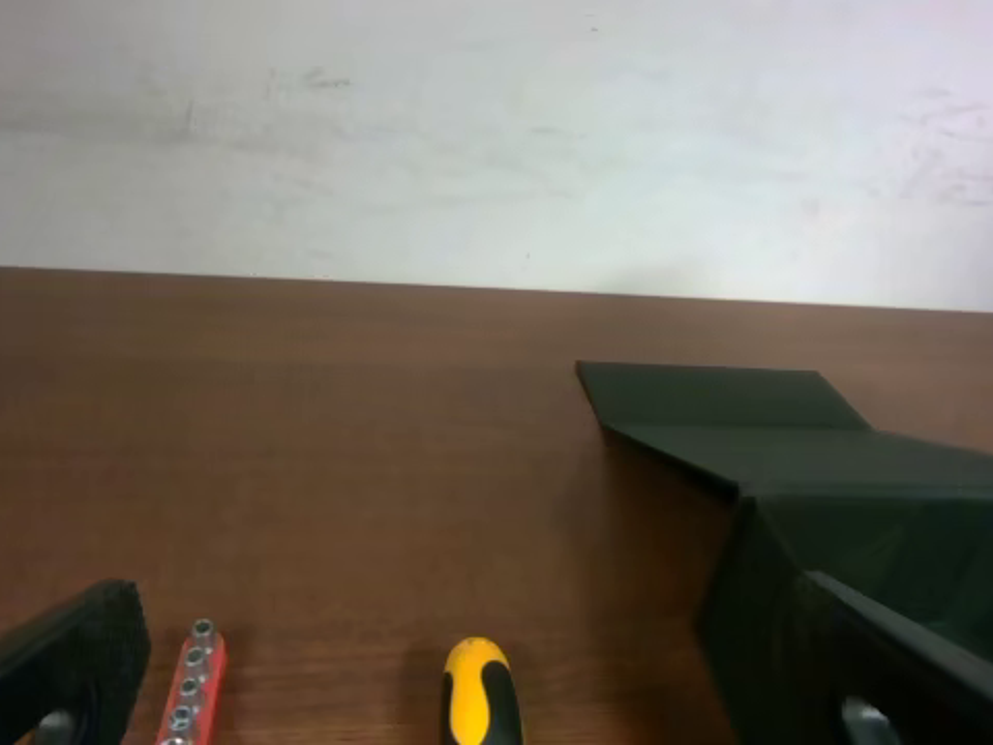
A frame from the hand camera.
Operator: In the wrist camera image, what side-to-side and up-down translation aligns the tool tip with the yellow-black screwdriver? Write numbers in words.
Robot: zero centimetres right, fourteen centimetres down
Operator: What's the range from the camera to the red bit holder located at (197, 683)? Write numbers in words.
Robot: twenty-five centimetres
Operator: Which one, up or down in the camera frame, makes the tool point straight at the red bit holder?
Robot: down
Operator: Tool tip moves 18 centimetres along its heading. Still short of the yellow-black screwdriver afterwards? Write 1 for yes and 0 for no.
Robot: 0
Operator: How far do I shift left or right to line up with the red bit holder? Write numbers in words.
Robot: ten centimetres left
